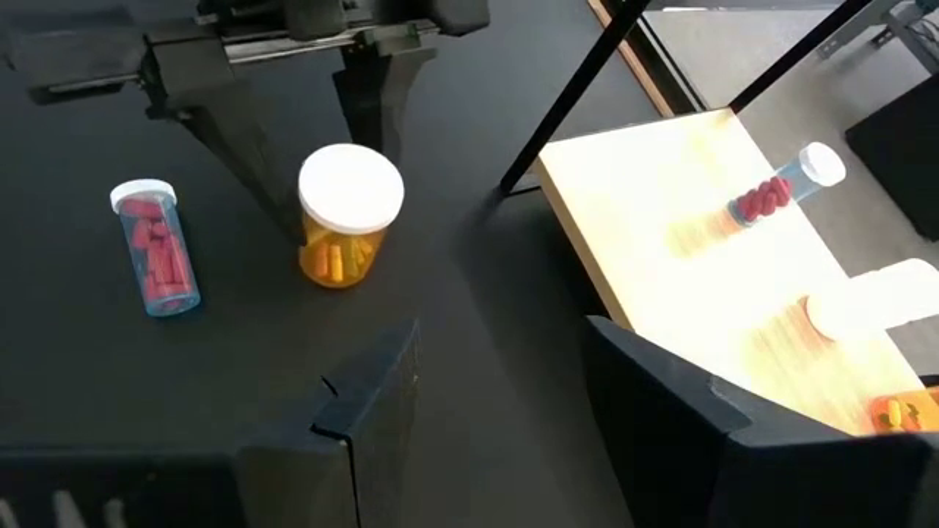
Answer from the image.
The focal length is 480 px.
**Is the red-pill bottle @ x=141, y=197 sitting left or right of the fingertips? Answer in a sentence.**
From the hand's current position, the red-pill bottle @ x=141, y=197 is to the left.

**How far ahead of the fingertips is the black post @ x=594, y=56, measured along the gripper's pointing direction? Measure in centimeters. Answer in a sentence.**
The remaining forward travel before the fingers are even with the black post @ x=594, y=56 is 14.8 cm.

**left/right distance from the fingertips to the black post @ x=594, y=56
Measure in centimeters. Answer in a sentence.**
Relative to the jaws, the side-to-side position of the black post @ x=594, y=56 is 4.9 cm right.

**Project the fingertip-to-red-pill bottle @ x=141, y=197 vector onto the approach axis: how long is it? Measure in centimeters. Answer in a sentence.**
The red-pill bottle @ x=141, y=197 lies ahead of the gripper tips, along the gripper axis, by 12.3 cm.

**What vertical offset, in the gripper frame, lies between the black post @ x=594, y=56 and the gripper's approach axis? Measure in centimeters. Answer in a sentence.**
The vertical component of the black post @ x=594, y=56's offset from the gripper axis, in the wrist image, is 6.8 cm up.

